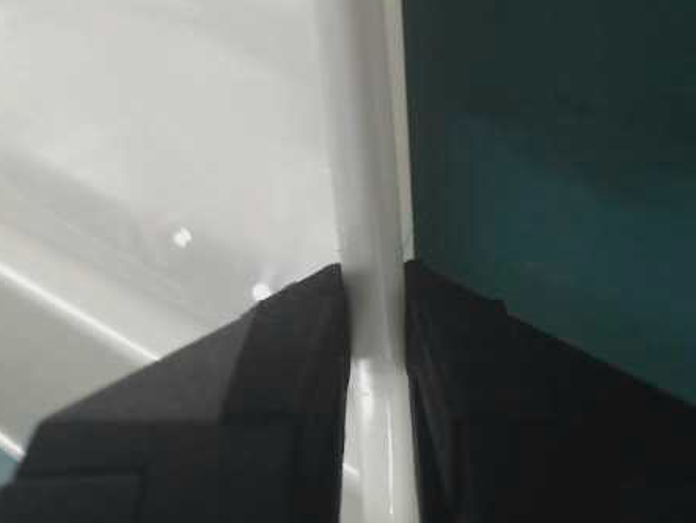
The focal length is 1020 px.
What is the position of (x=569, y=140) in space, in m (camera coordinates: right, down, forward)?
(0.038, -0.021, 0.176)

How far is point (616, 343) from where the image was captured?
0.189m

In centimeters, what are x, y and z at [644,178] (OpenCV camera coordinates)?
(5.0, -1.4, 17.0)

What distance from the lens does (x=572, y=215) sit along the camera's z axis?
0.598 feet

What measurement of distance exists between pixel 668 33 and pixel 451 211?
57mm

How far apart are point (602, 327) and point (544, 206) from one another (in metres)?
0.025

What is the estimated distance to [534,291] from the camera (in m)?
0.195

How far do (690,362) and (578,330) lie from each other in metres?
0.021

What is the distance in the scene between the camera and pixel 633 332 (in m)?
0.185

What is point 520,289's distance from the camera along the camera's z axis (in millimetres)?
197

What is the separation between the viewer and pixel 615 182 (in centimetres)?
17.4

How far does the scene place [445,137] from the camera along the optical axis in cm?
19.2

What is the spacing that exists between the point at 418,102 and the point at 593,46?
0.124ft

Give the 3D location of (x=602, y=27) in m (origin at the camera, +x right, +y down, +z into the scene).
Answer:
(0.041, -0.037, 0.163)

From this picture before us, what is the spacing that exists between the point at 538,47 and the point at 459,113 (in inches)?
0.84

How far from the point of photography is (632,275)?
7.10 inches

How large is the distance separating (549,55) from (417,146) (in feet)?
0.116

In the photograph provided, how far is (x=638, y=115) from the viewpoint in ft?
0.545
